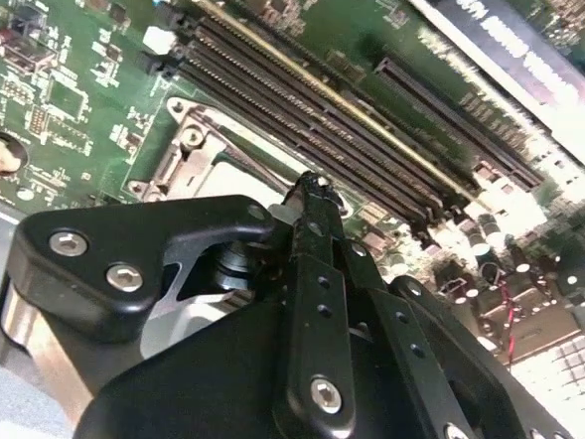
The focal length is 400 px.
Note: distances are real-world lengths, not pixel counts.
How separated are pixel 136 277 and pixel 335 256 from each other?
0.06 m

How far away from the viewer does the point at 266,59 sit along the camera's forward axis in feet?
0.51

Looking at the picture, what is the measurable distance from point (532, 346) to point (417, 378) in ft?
0.55

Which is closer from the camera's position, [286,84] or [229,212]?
[229,212]

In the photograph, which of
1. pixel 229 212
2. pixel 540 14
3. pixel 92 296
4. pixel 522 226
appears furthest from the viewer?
pixel 522 226

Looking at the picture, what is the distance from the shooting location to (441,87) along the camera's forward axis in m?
0.16

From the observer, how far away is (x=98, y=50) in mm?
163

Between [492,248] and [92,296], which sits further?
[492,248]

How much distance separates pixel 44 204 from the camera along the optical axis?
223 mm

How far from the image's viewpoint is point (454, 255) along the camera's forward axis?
213 millimetres

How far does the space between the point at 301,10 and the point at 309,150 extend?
0.189 feet

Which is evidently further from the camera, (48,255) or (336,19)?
(336,19)

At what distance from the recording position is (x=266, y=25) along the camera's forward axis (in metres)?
0.15

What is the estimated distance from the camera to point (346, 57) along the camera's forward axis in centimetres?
15.5

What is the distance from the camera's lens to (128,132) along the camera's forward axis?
0.19 m

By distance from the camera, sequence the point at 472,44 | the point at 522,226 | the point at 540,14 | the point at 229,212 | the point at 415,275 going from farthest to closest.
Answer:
the point at 415,275, the point at 522,226, the point at 540,14, the point at 229,212, the point at 472,44

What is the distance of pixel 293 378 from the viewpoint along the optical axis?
62mm

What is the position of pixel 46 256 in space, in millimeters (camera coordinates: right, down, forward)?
(-41, 6, 65)

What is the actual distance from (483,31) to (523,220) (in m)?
0.14

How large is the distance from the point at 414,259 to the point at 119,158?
0.541 ft

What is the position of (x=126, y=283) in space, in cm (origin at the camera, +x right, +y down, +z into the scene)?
(-2.9, 1.1, 6.8)

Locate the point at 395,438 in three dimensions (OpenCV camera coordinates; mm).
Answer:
(18, 38, 68)

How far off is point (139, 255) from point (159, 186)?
0.13 m
